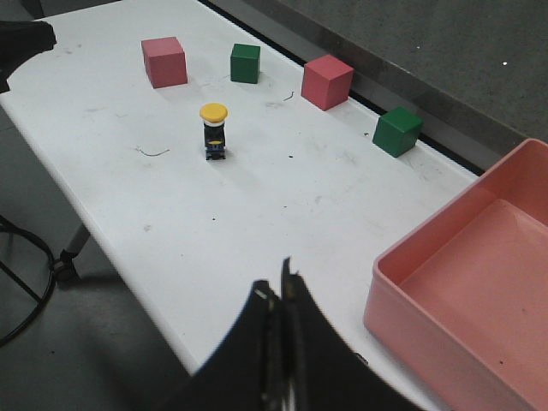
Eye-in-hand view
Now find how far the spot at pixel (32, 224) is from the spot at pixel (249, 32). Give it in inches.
39.9 in
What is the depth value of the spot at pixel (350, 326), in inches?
17.5 in
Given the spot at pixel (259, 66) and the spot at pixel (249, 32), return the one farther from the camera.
The spot at pixel (249, 32)
